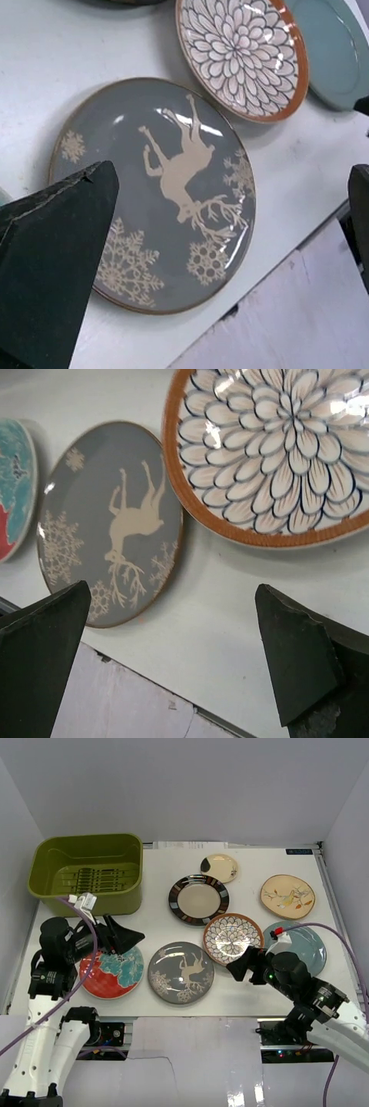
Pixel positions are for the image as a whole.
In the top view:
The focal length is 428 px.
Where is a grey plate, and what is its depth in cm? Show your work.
Location: (157, 187)
Opposite edges: (113, 83), (204, 301)
Apparent size = √((204 − 113)² + (301 − 83)²) = 236 px
Actual size ≈ 21.3 cm
Depth = focal length × actual size ÷ apparent size = 428 × 21.3 ÷ 236 = 38.6 cm
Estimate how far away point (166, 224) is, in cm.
39.4
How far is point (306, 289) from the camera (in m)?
0.499
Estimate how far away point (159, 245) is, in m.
0.382
